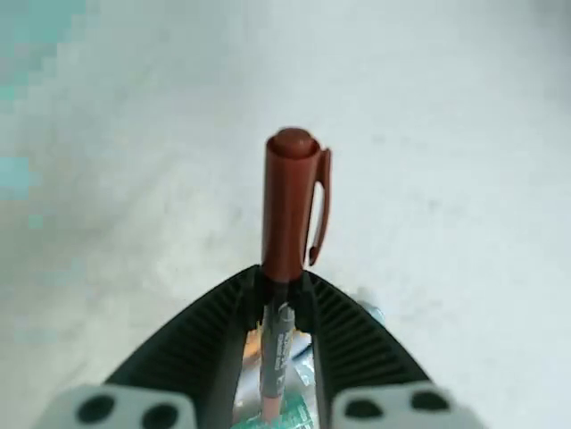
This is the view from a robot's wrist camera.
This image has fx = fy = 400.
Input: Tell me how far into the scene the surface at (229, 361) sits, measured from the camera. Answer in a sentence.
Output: The depth is 10.0 cm.
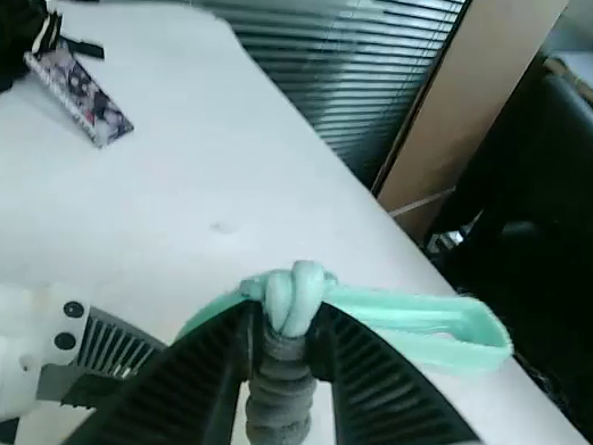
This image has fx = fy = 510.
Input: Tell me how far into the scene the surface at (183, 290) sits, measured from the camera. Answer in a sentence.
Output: The depth is 40.4 cm.
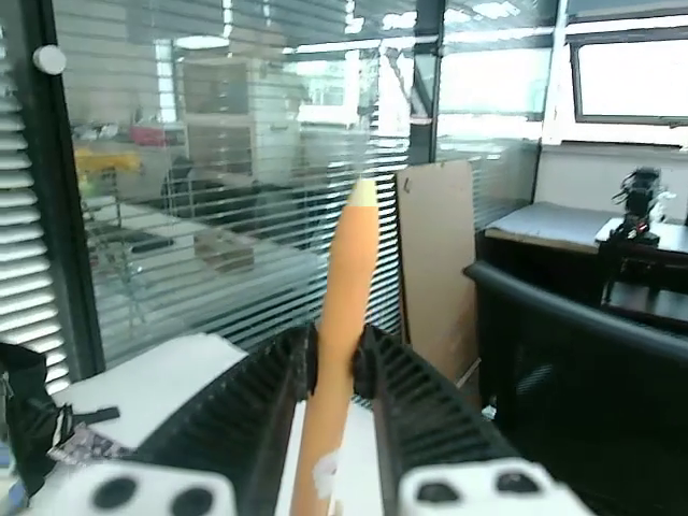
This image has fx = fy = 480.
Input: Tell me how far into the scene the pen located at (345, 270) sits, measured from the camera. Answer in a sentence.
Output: The depth is 12.5 cm.
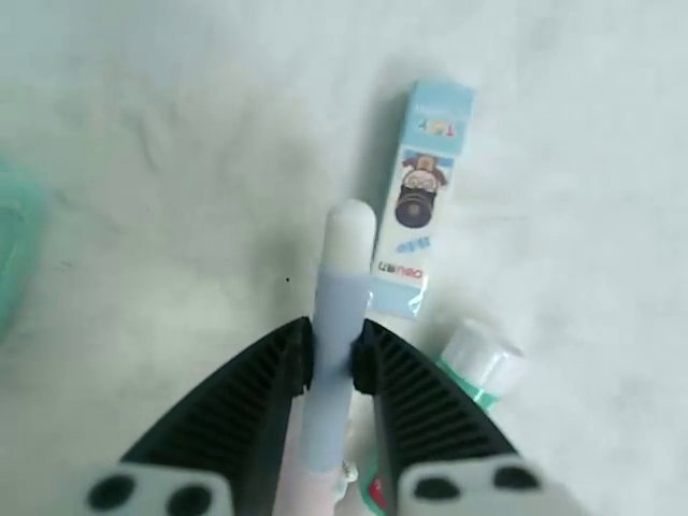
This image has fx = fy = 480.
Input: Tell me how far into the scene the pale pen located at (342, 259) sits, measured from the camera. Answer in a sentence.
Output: The depth is 11.7 cm.
